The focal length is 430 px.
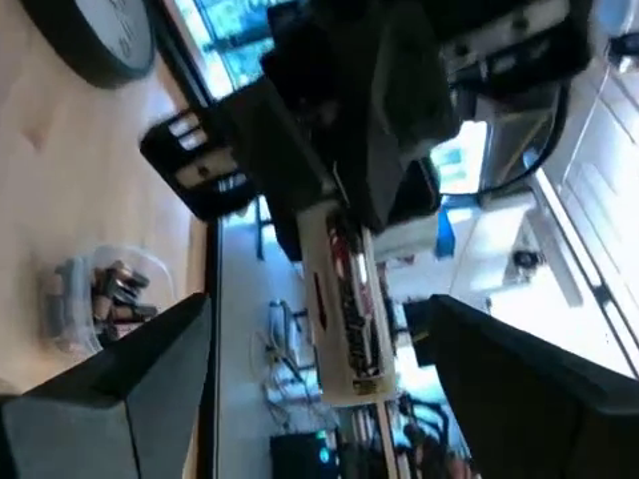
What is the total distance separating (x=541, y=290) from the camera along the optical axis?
4.668m

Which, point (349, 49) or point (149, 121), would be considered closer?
point (349, 49)

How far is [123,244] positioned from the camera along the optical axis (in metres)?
0.436

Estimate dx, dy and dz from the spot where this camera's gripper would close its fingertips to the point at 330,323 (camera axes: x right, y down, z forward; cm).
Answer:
(0.0, 0.3, 0.3)

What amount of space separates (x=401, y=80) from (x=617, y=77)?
4.479 metres

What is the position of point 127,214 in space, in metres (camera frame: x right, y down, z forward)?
(-0.210, -0.027, 0.456)

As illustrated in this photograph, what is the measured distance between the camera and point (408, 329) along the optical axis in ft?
10.989

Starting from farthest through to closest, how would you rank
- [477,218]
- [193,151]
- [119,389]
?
1. [477,218]
2. [193,151]
3. [119,389]

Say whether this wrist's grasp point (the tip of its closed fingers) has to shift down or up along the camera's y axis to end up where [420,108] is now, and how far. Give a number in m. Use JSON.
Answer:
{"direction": "up", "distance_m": 0.069}

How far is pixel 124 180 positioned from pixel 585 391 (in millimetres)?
483

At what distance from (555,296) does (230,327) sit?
3.546 metres

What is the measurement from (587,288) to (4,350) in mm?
4822

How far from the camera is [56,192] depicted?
0.351m

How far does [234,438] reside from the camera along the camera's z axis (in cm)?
238.3

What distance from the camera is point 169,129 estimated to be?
0.201 metres

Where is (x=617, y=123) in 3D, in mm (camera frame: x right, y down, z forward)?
(2492, -980, 3781)

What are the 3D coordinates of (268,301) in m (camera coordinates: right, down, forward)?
(-0.434, 0.516, 3.581)

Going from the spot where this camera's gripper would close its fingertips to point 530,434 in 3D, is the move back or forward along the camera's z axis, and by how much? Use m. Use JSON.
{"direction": "back", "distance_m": 0.039}

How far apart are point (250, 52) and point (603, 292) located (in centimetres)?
375.3

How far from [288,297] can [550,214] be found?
2847 millimetres

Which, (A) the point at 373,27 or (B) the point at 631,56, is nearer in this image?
(A) the point at 373,27

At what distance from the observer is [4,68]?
1.052 feet

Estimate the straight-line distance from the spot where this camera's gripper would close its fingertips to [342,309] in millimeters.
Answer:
4

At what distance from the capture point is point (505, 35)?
0.551ft

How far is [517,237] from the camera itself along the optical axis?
4.798 meters

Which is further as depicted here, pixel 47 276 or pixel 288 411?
pixel 288 411

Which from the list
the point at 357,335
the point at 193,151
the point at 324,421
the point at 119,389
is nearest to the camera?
the point at 119,389
